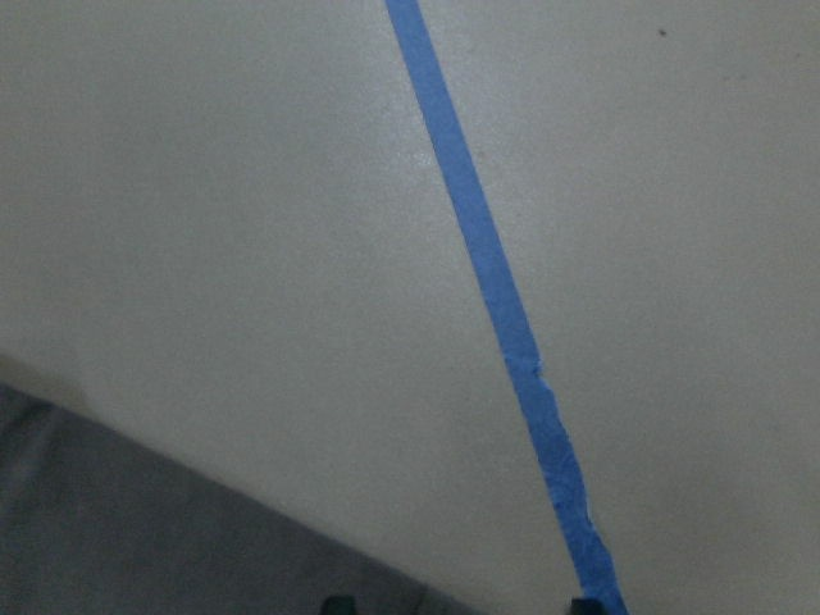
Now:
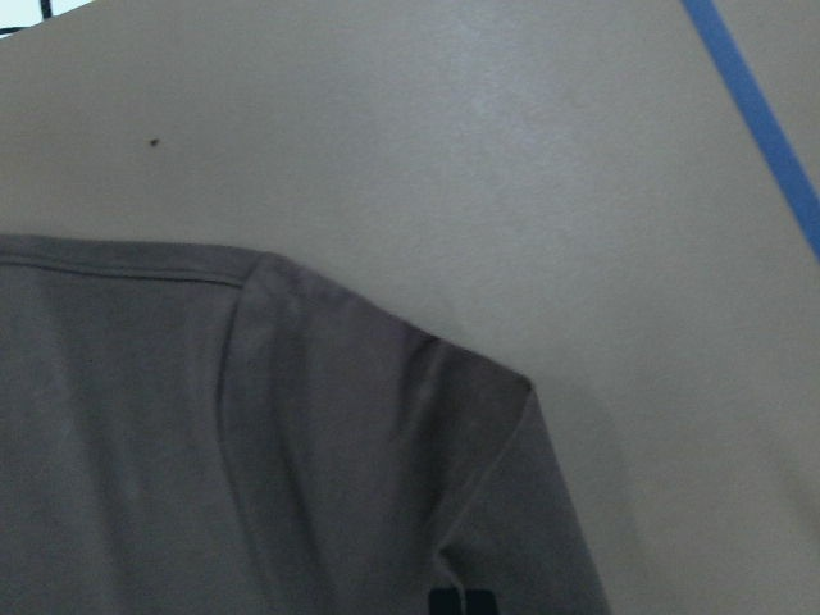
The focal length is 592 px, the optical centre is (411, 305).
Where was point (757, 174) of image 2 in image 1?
[449, 223]
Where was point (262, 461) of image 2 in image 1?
out of view
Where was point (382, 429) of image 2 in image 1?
out of view
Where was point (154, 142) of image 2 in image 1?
out of view
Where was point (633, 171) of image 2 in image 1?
[317, 211]
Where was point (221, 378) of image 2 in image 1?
out of view
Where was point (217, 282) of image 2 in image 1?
out of view
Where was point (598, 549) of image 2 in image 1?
out of view
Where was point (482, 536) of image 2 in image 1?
out of view
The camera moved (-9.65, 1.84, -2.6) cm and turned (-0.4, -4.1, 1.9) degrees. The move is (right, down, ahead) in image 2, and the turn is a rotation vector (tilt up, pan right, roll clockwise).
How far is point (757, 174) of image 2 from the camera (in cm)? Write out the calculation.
Same point in image 1: (449, 223)
Lens distortion: small
Corrected for the turn = (449, 223) rotated by (0.4, 4.1, -1.9) degrees = (489, 216)
Parallax in x = 489 − 757 = -268 px
Pixels from centre = 489 − 411 = 78 px
Depth = (focal length × move right − pixels from centre × move ahead) ÷ parallax = (592 × (-9.65) − 78 × (-2.6)) ÷ (-268) = (-5712.8 − (-202.8)) ÷ (-268) = -5510 ÷ (-268) = 20.6 cm
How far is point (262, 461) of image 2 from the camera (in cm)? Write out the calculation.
Same point in image 1: out of view, so can't triangulate
Depth ≈ 20.7 cm
